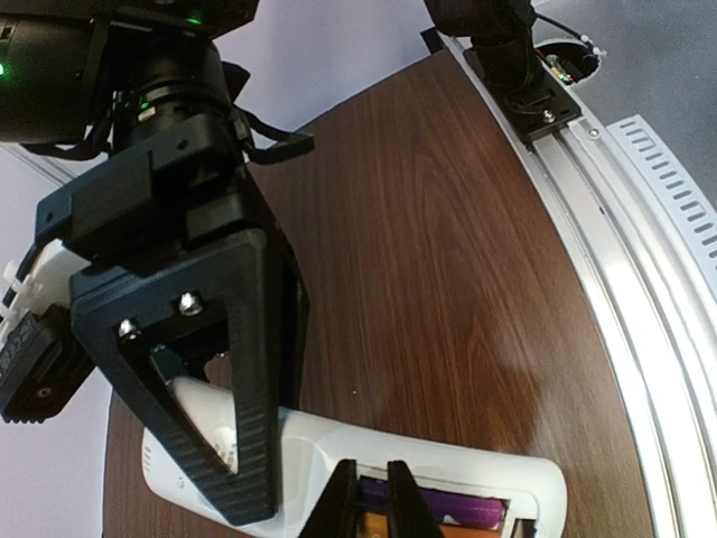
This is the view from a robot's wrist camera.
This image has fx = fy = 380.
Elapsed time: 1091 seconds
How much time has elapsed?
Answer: 1091 seconds
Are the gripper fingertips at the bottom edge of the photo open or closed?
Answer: Slightly open
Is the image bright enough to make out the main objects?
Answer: Yes, it's well lit
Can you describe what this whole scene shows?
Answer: A black robot arm with a gripper reaches over a dark wood-grain table and touches a white device whose open compartment holds purple and orange cylinders. Silvery metal rails run along the right side, with part of another black mount attached near the top. The tips of a second black gripper show at the bottom edge.
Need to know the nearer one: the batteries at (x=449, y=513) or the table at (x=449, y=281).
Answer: the batteries
